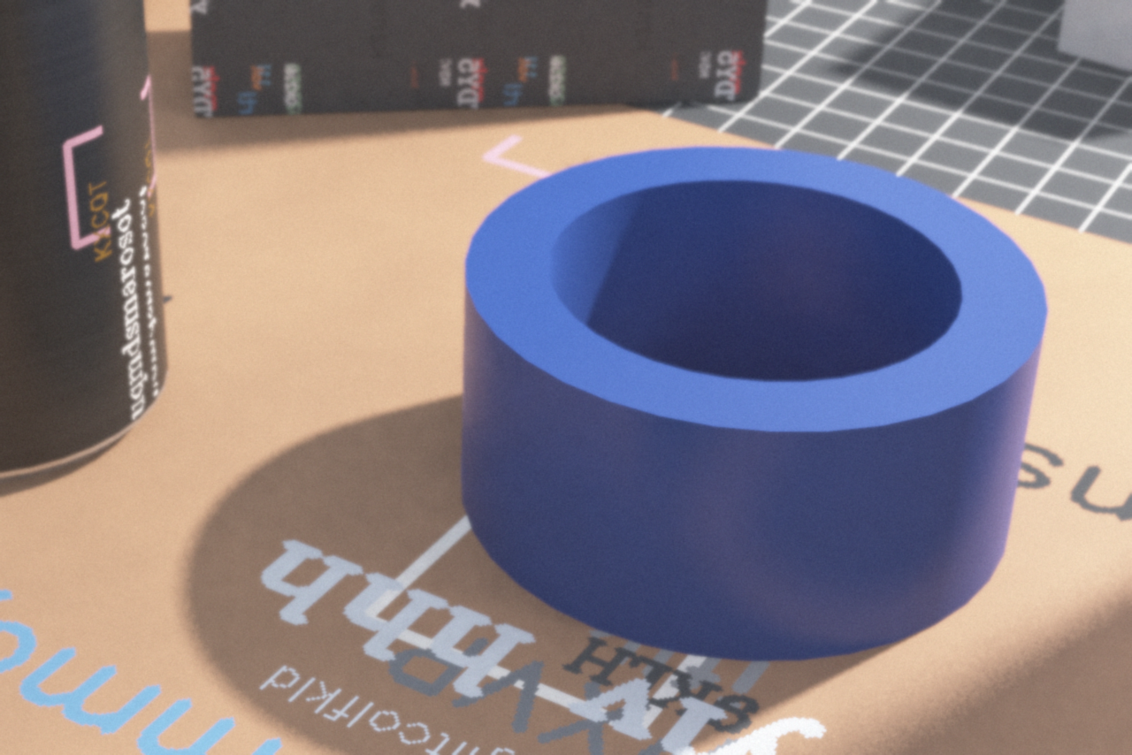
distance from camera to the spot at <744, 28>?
approximately 57.3 centimeters
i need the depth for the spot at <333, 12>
approximately 55.3 centimeters
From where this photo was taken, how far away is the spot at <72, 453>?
approximately 42.2 centimeters
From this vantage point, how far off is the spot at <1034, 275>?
approximately 40.9 centimeters
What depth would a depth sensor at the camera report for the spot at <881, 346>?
approximately 44.1 centimeters
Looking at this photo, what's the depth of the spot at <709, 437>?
approximately 36.2 centimeters
